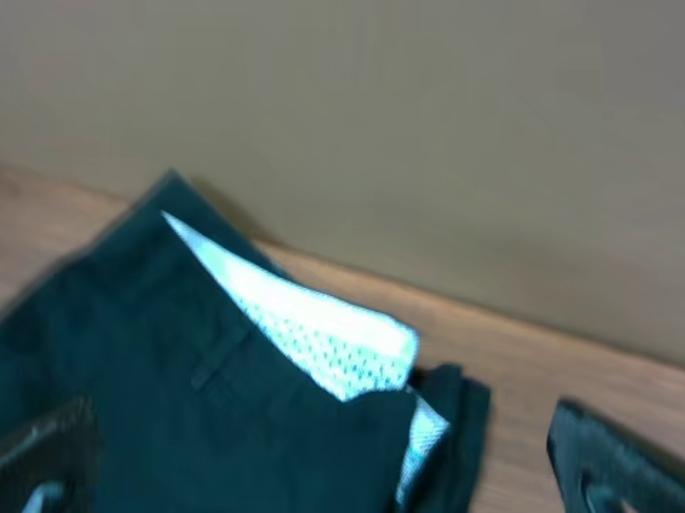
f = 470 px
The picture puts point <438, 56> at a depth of 206 mm.
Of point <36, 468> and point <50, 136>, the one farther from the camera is point <50, 136>.
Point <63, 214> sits 386 mm from the camera.
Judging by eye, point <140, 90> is 275 mm from the camera.
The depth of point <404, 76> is 218 mm.
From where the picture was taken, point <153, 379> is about 258 mm away.
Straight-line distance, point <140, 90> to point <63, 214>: 172 mm.
